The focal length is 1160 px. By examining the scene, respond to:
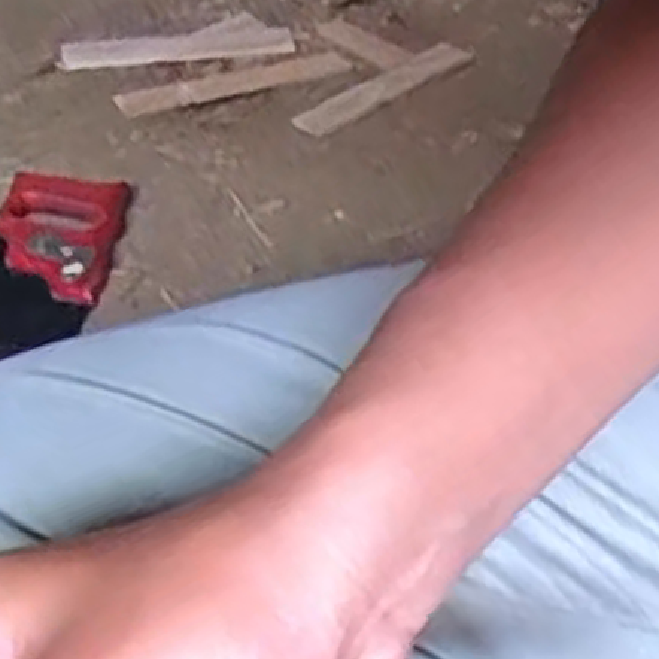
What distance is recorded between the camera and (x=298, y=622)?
0.229m

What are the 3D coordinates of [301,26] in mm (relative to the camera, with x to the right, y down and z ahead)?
(-26, -283, 1094)

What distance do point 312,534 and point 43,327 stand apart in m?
0.546

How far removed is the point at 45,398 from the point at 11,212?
0.483 m

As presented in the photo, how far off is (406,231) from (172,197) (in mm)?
180

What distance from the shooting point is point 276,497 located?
0.239 metres

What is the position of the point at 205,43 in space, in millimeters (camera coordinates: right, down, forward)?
(-116, -265, 1084)

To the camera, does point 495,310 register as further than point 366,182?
No

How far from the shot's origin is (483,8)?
3.782 ft

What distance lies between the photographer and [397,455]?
248 millimetres

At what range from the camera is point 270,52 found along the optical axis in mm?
1059

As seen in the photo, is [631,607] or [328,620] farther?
[631,607]

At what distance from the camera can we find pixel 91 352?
381 mm

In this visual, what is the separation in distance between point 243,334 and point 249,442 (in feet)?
0.149

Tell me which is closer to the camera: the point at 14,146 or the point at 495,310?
the point at 495,310

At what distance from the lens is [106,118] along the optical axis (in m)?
0.958

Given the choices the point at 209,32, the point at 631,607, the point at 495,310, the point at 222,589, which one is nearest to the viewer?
the point at 222,589

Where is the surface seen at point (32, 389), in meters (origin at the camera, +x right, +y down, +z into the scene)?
(-0.096, 0.020, 0.373)

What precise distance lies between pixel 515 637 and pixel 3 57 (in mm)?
870

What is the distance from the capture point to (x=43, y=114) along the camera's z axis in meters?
0.984

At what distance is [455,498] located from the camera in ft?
0.843

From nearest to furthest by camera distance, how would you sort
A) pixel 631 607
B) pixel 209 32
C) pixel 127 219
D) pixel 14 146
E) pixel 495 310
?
pixel 495 310 < pixel 631 607 < pixel 127 219 < pixel 14 146 < pixel 209 32

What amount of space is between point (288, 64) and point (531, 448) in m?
0.818
